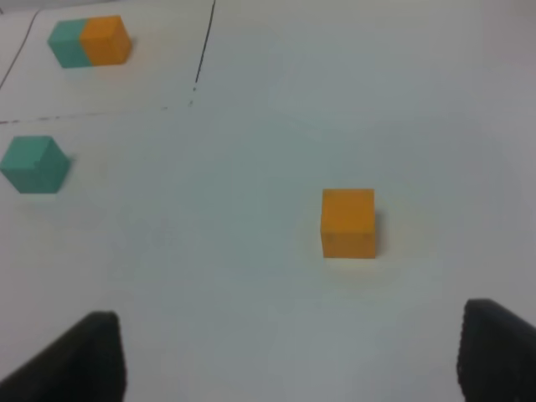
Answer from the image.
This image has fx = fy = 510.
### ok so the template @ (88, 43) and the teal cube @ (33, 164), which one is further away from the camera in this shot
The template.

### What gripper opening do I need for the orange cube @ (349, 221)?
~1.5 inches.

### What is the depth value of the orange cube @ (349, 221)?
~14.9 inches.

